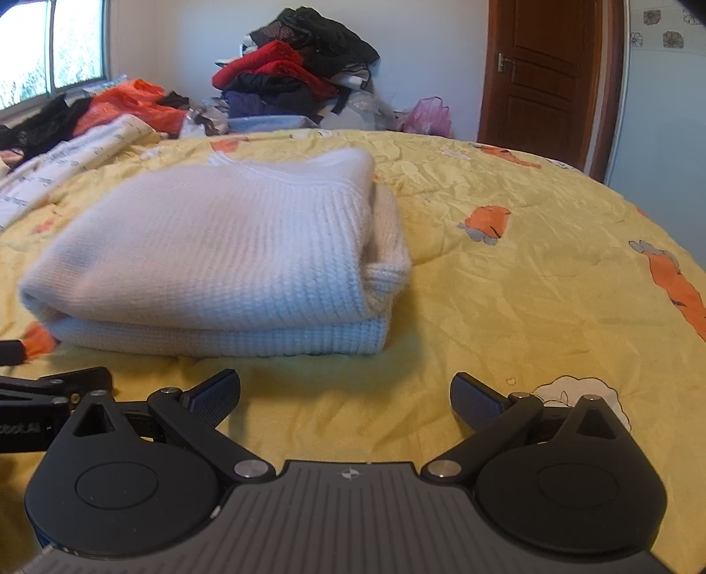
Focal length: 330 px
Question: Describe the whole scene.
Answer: A black gripper reaches over a yellow surface with orange and grey patterns, where a pale knitted garment lies folded. Behind it are heaps of clothes and bags, with a window on the left and a brown door on the right.

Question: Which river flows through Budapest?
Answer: The Danube flows through Budapest.

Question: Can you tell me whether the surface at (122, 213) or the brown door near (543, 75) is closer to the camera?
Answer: The surface at (122, 213)

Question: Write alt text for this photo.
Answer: A folded pale knit garment lies on a yellow patterned cover in front of a black gripper.

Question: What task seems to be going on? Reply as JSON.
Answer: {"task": "folding or handling a knitted garment"}

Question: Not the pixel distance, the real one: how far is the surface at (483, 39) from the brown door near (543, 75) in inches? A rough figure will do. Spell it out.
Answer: Nineteen inches

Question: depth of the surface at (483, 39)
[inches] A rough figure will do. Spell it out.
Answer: Sixty-three inches

